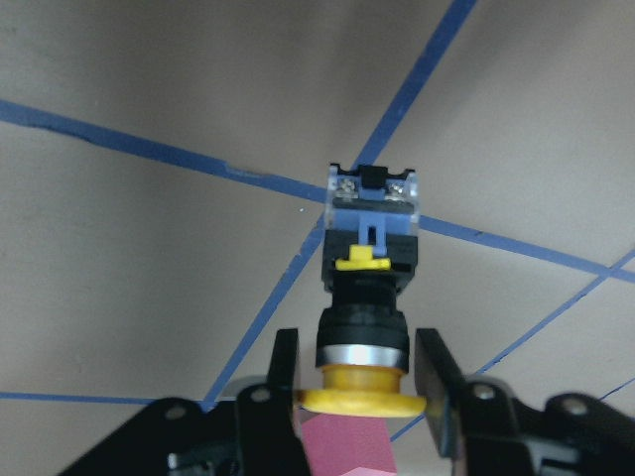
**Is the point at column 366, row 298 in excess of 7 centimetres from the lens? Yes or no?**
yes

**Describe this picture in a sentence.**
A robot gripper holds a push-button switch with a yellow top and a black body above a light surface crossed by blue lines, with a pink object below.

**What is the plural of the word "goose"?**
The plural of "goose" is "geese".

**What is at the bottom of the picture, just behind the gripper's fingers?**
It's a pink, flat-sided object, partly hidden by the gripper.

